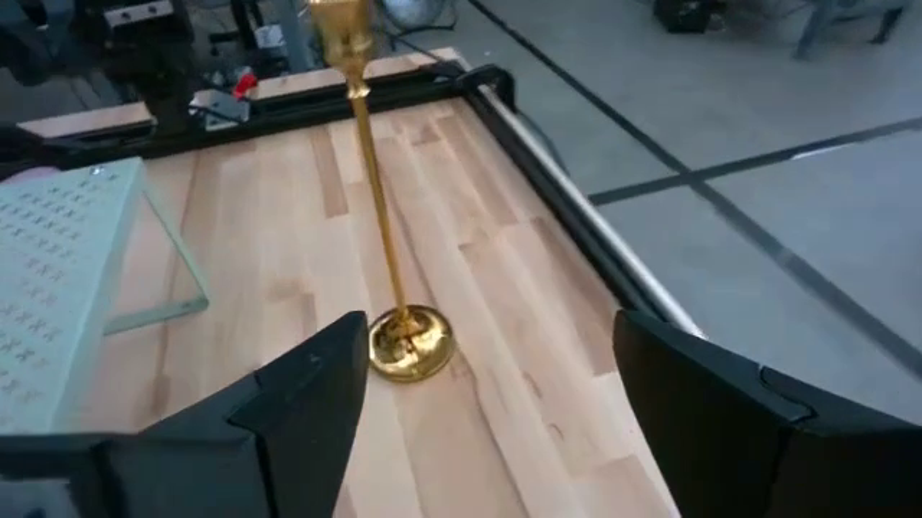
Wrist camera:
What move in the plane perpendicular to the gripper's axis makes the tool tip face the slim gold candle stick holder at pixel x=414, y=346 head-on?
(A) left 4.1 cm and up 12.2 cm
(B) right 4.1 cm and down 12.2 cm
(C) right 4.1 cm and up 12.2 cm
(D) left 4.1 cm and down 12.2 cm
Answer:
D
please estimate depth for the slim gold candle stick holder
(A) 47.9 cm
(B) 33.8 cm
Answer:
B
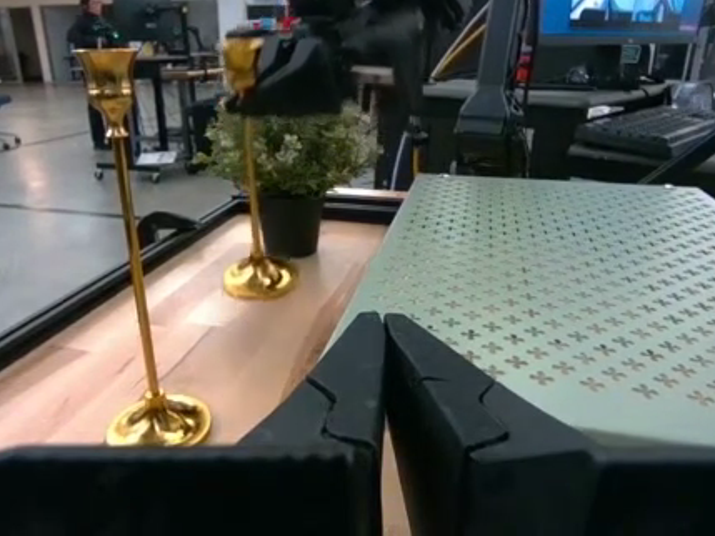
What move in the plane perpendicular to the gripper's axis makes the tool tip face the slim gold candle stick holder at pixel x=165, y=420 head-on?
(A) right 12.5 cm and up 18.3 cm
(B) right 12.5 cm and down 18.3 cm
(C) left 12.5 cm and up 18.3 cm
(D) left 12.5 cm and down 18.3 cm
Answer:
D
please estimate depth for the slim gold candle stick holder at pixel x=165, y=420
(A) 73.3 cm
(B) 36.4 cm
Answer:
B
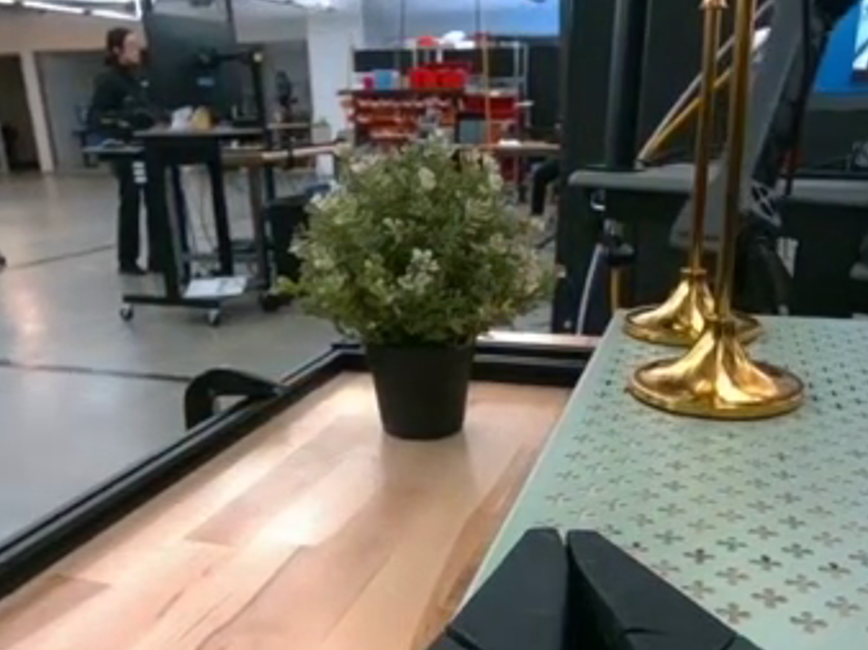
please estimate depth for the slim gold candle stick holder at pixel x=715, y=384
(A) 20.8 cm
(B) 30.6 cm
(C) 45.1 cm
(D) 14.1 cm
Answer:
B
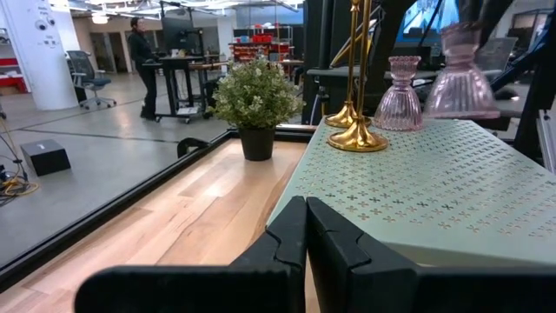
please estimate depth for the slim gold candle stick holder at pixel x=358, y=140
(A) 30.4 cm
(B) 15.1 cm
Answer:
A
